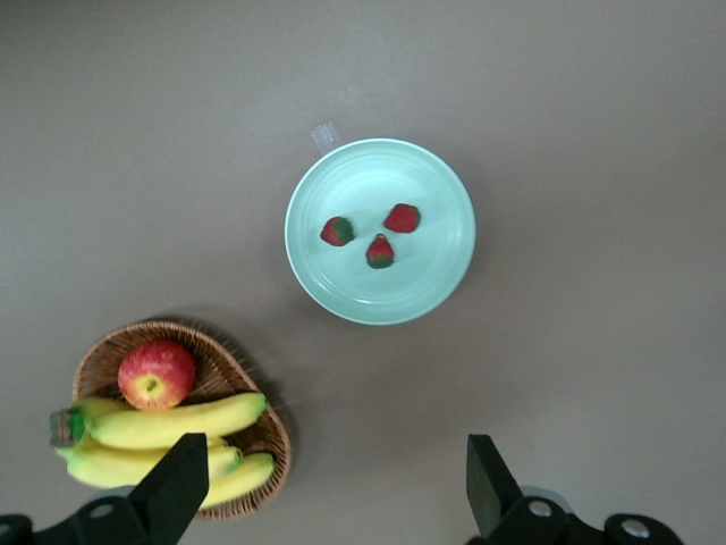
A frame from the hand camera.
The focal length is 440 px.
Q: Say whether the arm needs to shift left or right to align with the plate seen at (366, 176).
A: Right!
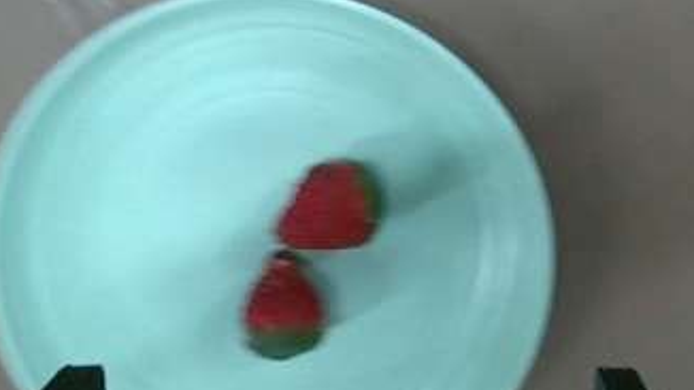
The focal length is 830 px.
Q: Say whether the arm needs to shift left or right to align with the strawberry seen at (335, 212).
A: Left!
